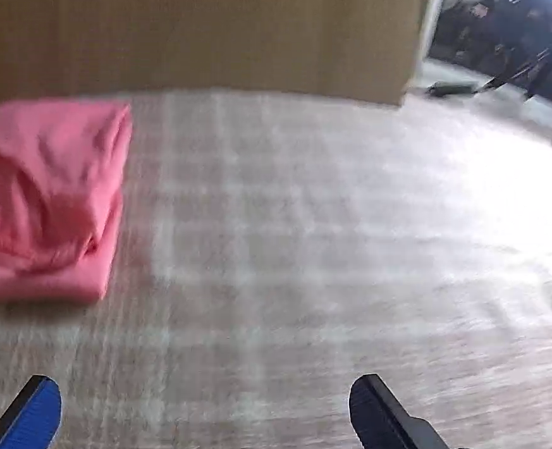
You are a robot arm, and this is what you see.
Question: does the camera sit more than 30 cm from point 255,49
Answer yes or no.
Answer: Yes.

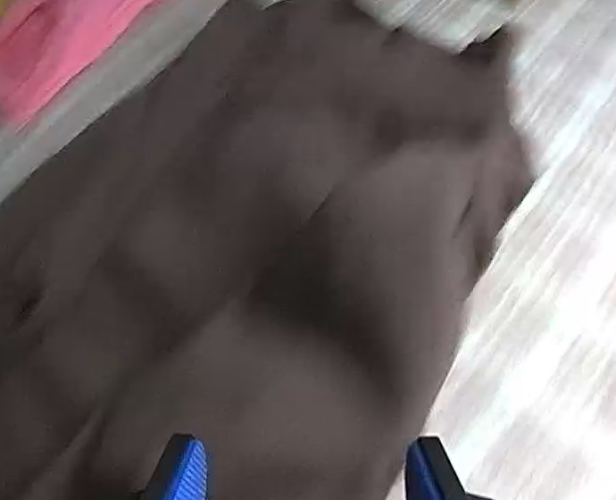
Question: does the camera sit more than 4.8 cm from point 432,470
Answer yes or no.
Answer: Yes.

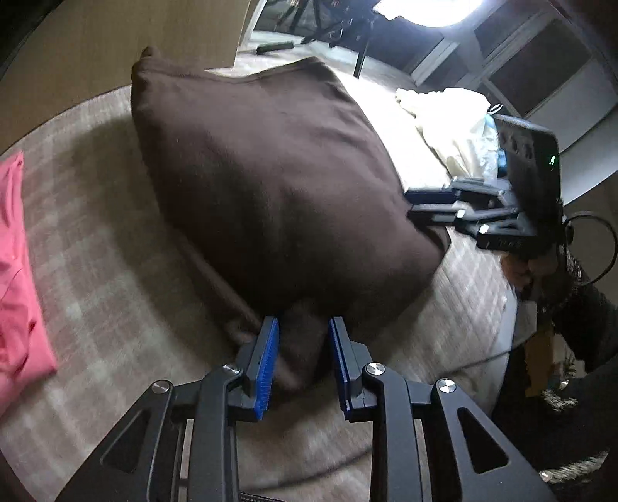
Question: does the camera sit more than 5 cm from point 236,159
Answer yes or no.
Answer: Yes.

